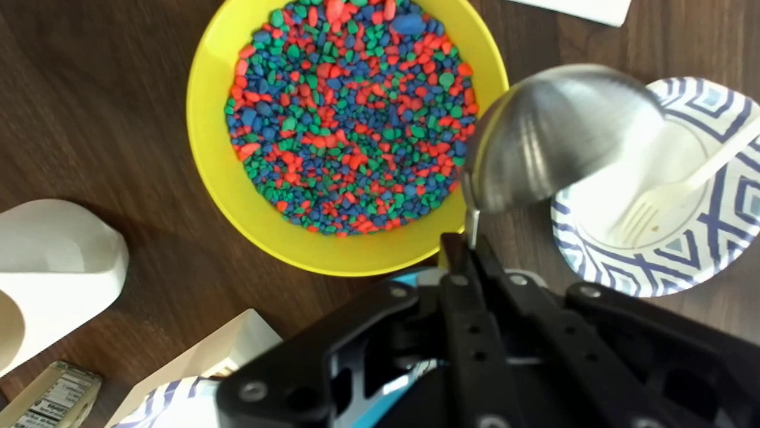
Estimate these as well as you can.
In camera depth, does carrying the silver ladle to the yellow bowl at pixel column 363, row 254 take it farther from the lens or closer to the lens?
farther
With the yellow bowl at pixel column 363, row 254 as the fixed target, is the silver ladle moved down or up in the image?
down
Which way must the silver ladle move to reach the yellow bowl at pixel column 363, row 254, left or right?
left
